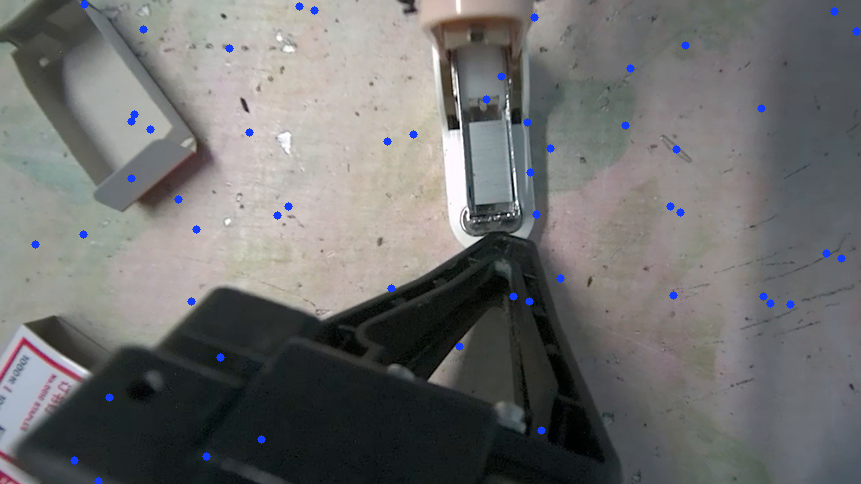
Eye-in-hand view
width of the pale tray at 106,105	0.03 metres
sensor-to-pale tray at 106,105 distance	0.16 metres
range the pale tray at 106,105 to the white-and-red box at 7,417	0.10 metres
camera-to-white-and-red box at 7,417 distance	0.14 metres
